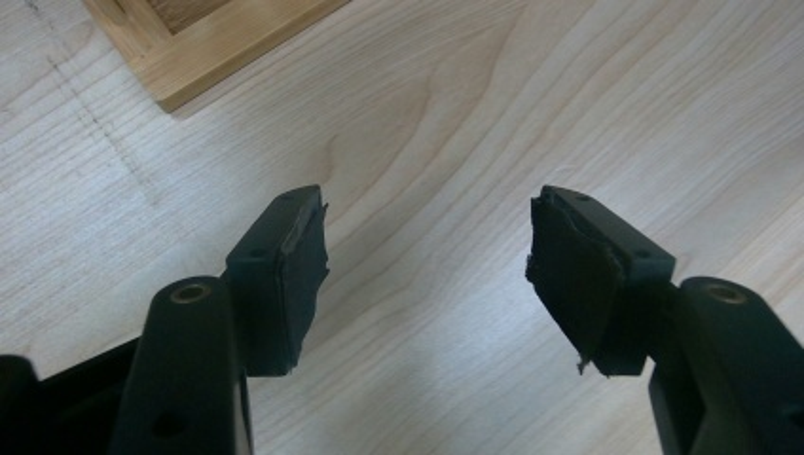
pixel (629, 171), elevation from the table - 0.0cm
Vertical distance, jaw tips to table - 6.2cm
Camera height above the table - 16.7cm
